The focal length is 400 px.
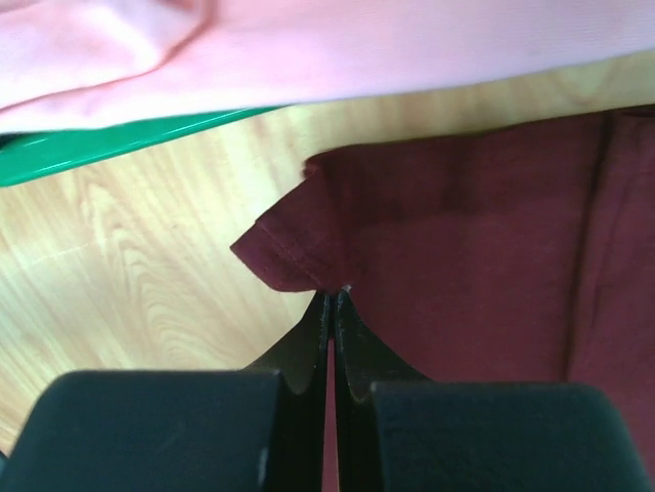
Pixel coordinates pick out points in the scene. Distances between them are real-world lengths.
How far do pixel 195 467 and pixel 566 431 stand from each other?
28mm

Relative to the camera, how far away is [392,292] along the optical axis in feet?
0.679

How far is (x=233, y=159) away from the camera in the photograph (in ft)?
0.555

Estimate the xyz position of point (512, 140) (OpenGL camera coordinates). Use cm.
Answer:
(7.3, 4.4, -16.2)

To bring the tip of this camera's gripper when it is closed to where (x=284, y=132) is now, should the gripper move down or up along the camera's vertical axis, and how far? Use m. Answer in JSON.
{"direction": "up", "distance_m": 0.068}

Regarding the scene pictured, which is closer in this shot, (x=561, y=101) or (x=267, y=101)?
(x=267, y=101)

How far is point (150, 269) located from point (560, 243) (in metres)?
0.198

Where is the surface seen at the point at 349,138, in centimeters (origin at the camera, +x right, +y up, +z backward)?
(0.6, 4.5, -16.3)

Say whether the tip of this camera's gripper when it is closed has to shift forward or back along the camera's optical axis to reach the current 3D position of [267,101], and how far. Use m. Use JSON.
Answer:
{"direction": "back", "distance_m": 0.058}

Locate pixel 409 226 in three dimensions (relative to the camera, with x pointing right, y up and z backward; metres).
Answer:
(0.035, 0.011, -0.187)

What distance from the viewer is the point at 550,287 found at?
19.8 centimetres

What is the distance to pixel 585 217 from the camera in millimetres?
178

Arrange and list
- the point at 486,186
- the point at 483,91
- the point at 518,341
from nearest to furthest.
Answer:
the point at 483,91 → the point at 486,186 → the point at 518,341

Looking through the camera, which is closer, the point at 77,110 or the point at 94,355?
the point at 77,110

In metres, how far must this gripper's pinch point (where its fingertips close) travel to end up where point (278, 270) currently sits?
0.023

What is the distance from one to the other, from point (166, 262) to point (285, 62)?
0.454 feet

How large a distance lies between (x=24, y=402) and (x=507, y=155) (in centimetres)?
31.3

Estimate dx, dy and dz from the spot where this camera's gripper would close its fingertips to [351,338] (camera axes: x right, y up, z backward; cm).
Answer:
(0.5, -0.2, 5.0)

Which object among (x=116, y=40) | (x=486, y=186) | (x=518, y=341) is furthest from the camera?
(x=518, y=341)

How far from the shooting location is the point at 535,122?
0.157 m

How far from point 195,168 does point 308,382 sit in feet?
0.425

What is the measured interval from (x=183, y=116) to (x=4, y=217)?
0.150 meters

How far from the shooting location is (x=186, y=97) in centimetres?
9.2

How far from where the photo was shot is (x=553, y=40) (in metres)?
0.082

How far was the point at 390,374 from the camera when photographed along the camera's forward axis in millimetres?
78

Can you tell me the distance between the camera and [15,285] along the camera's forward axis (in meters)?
0.206

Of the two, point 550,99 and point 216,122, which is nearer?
point 216,122
